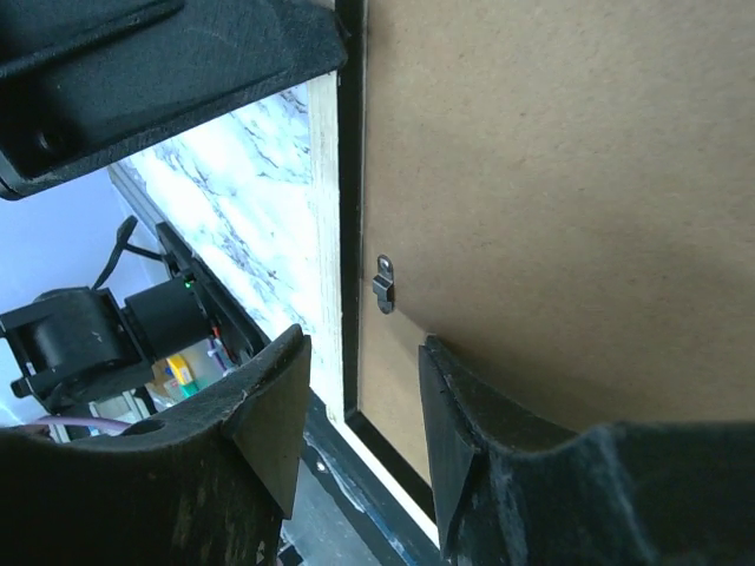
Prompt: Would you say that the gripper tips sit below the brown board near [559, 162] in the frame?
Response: yes

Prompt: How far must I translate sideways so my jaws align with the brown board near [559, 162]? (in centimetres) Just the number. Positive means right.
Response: 4.4

